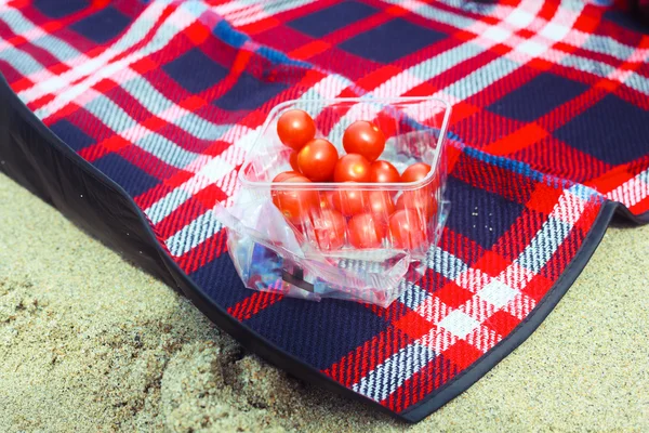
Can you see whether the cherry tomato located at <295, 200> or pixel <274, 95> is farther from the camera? Pixel <274, 95>.
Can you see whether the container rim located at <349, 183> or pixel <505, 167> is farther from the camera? Pixel <505, 167>.
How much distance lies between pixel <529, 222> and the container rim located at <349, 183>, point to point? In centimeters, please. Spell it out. Fifteen centimetres.
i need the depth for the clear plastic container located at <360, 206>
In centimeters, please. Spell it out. Sixty-three centimetres.
